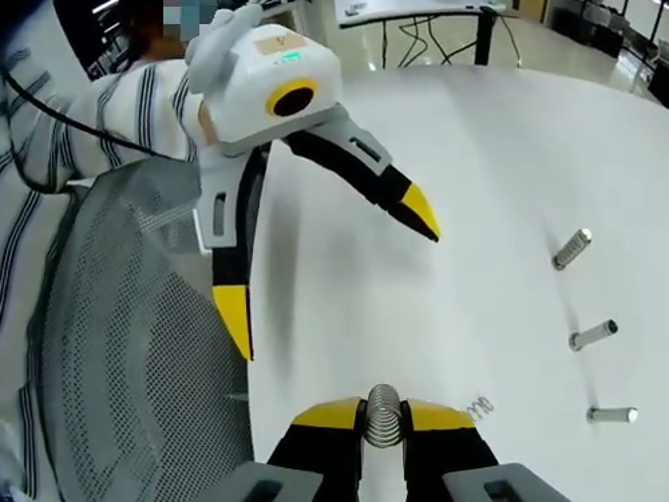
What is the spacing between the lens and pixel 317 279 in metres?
0.26

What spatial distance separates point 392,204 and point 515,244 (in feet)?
0.45

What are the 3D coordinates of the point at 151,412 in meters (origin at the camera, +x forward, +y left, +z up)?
(0.173, 0.161, -0.127)

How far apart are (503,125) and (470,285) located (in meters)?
0.26

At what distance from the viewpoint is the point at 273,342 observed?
0.803 ft

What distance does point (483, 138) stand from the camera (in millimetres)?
310

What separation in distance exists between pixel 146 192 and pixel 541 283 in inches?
15.55

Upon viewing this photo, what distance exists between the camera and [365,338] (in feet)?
0.74

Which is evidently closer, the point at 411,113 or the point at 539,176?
the point at 539,176

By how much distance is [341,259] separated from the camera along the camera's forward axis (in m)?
0.27

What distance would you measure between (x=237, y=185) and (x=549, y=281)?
268mm

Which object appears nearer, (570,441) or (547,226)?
(570,441)

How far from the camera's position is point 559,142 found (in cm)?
28.5

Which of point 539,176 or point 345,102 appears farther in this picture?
point 345,102

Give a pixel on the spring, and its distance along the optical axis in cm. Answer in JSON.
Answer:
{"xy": [386, 435], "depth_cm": 9.3}

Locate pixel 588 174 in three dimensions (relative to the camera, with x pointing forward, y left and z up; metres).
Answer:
(0.250, -0.321, 0.113)

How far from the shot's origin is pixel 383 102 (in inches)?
15.29

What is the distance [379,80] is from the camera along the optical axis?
42.9cm
